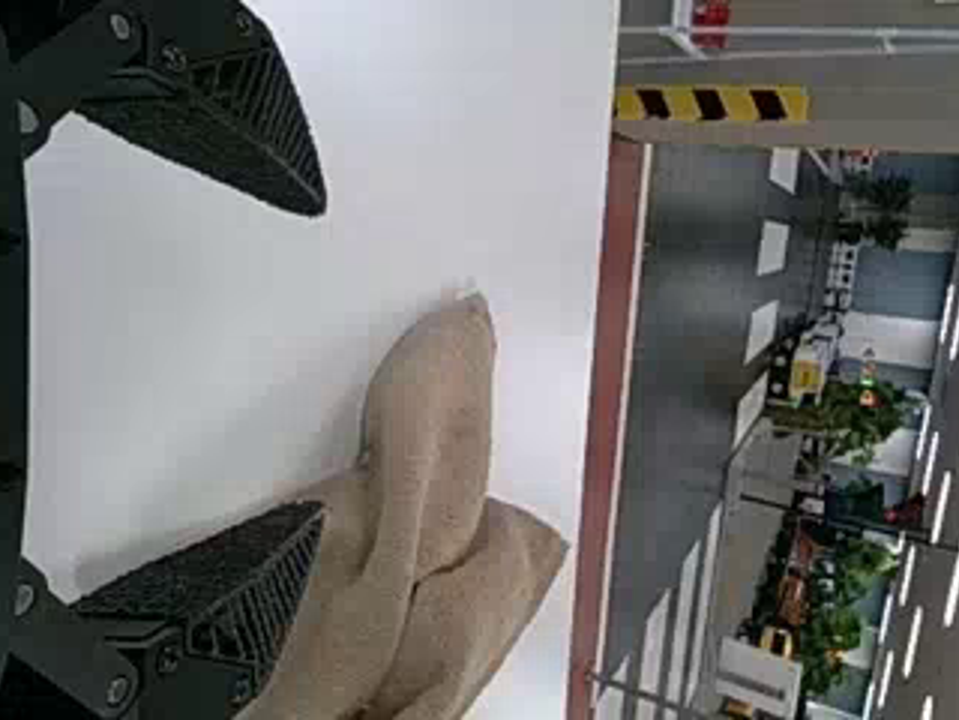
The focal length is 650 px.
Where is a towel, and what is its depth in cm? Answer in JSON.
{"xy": [433, 481], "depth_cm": 35.8}
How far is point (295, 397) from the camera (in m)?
0.340
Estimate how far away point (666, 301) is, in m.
3.860
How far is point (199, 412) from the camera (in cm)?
29.1
